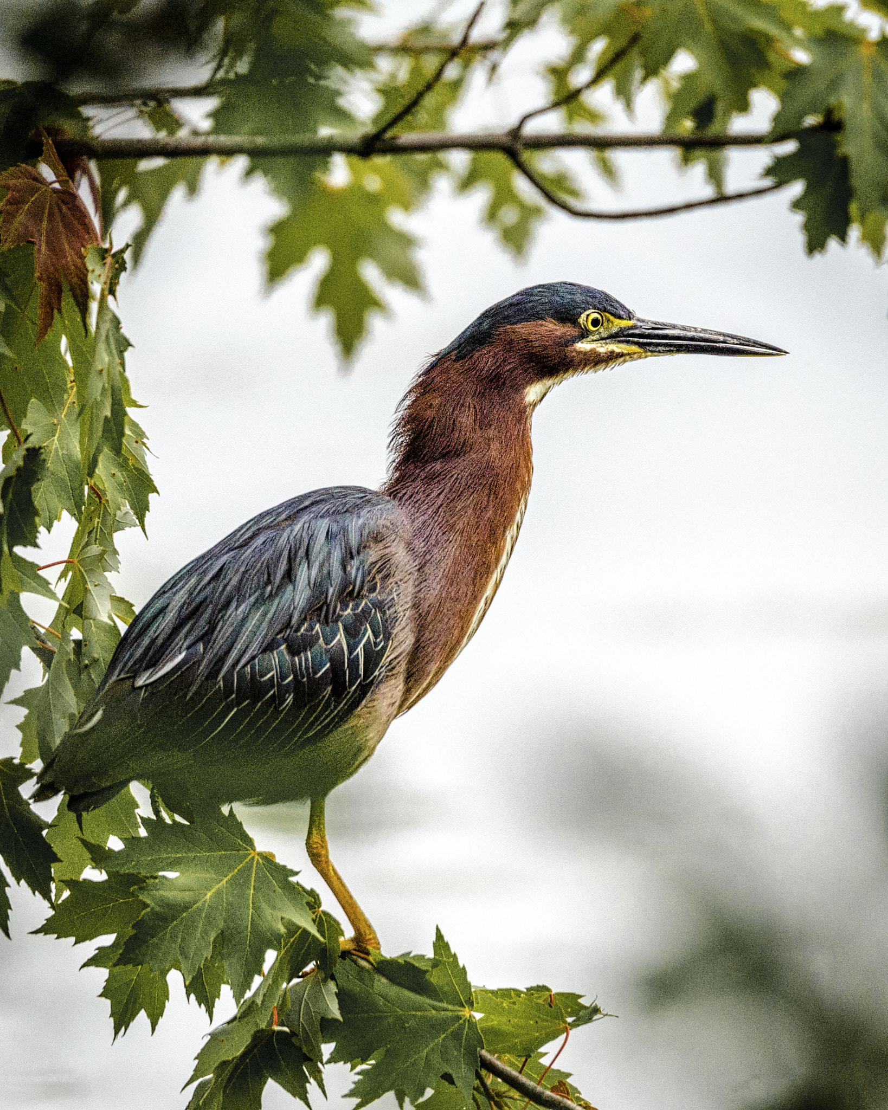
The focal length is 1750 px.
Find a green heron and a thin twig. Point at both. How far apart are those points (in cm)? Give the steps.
Green heron: at (351, 587), depth ≈ 66.2 cm
Thin twig: at (394, 141), depth ≈ 69.2 cm
Difference in the image plane ≈ 17.7 cm
Depth difference = 69.2 − 66.2 = 3.0 cm
Distance = √(difference in the image plane² + depth difference²) = √(17.7² + 3.0²) = 18.0 cm
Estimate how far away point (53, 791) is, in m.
0.632
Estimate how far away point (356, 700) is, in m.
0.649
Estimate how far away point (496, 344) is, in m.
0.675
